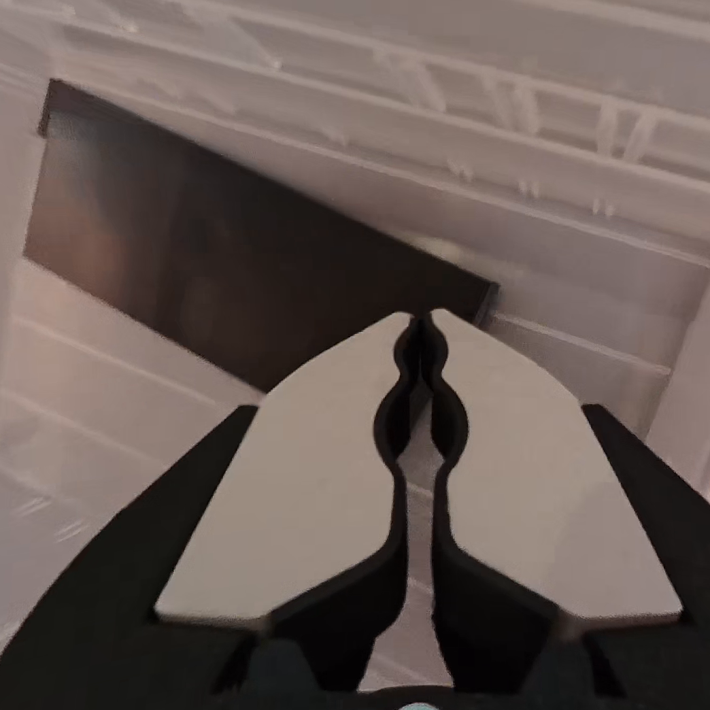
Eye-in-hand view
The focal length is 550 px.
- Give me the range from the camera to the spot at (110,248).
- 24 centimeters
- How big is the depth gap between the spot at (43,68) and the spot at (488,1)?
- 16 centimeters
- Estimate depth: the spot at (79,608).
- 7 centimeters
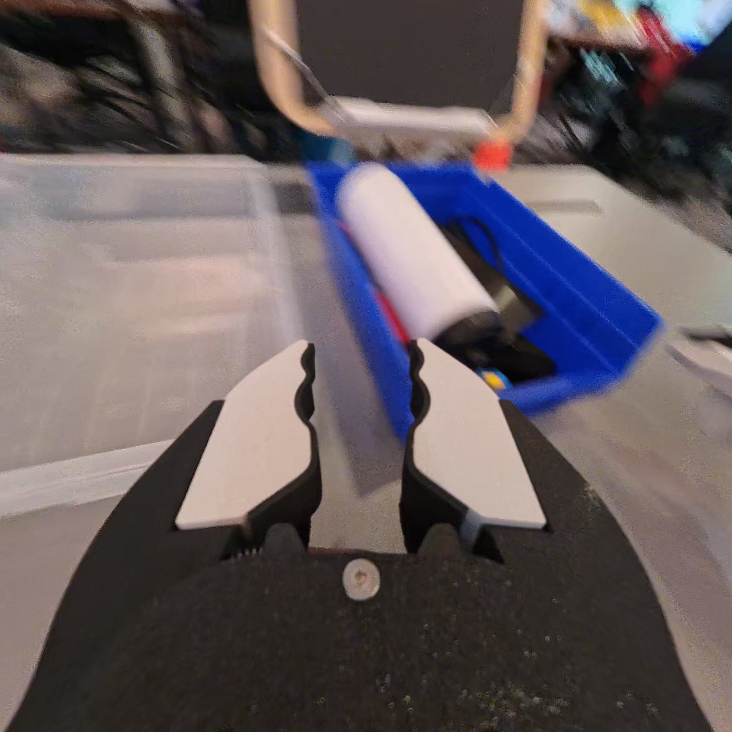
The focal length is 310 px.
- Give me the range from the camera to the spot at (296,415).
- 9 centimeters
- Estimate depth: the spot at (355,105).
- 35 centimeters
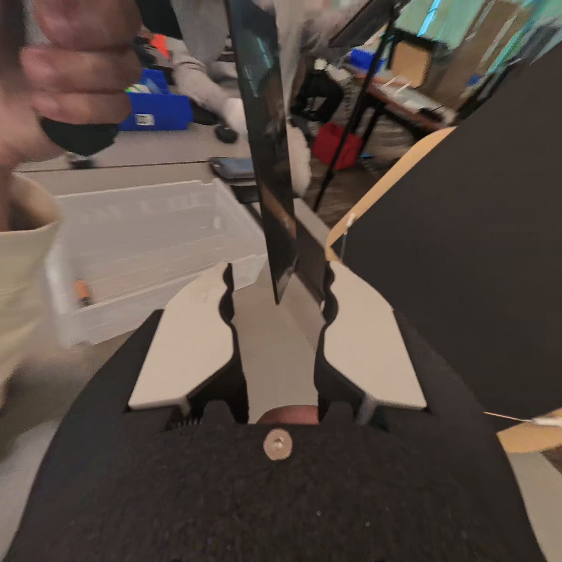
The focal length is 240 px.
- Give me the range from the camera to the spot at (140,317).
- 34 centimeters
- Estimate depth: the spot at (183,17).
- 13 centimeters
